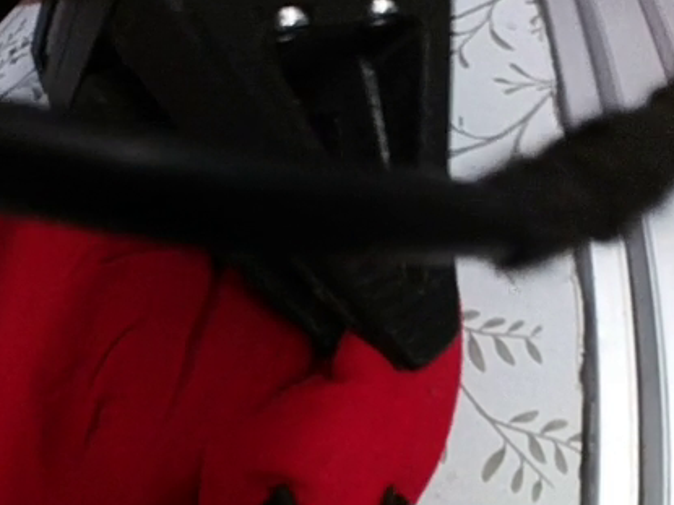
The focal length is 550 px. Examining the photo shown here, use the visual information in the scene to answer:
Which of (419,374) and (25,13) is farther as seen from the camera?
(25,13)

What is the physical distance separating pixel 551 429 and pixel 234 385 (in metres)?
0.069

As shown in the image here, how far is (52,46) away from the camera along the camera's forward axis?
0.327 feet

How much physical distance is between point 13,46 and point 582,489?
22.5 centimetres

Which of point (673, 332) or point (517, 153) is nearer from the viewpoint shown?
point (673, 332)

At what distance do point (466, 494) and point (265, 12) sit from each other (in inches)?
3.88

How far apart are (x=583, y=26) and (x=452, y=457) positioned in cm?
14.7

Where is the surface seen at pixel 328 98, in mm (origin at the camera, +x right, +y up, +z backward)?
(-2, 32, -111)

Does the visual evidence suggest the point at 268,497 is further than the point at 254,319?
No

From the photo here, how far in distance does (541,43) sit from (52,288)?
0.161 meters

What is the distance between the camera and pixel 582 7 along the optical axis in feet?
0.567

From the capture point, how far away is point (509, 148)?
0.474 ft

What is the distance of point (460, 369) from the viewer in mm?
110

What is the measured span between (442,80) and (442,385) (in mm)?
58

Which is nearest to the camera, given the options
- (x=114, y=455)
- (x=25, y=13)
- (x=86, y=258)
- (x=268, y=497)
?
(x=268, y=497)

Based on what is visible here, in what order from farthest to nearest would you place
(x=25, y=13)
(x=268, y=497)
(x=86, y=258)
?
(x=25, y=13) > (x=86, y=258) > (x=268, y=497)

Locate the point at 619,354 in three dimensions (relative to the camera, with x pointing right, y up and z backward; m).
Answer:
(0.067, -0.025, -0.118)

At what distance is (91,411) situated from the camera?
0.355 ft

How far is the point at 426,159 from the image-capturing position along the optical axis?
0.100 meters

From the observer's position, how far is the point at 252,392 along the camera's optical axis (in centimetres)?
10.7

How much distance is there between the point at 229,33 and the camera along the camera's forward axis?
0.068 meters

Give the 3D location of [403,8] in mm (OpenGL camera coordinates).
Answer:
(12, 43, -92)

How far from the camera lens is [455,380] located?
107 mm
